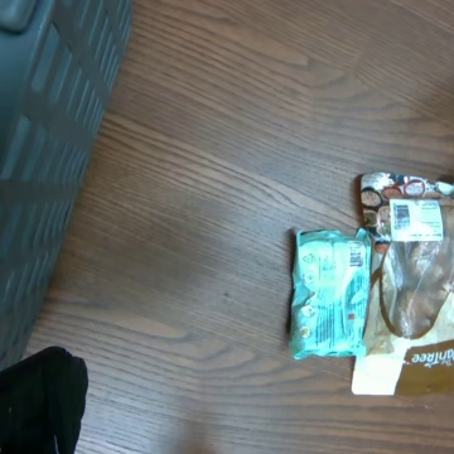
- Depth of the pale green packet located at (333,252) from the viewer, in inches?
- 15.0 inches
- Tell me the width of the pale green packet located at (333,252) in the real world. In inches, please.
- 2.7 inches
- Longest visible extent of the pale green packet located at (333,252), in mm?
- 115 millimeters
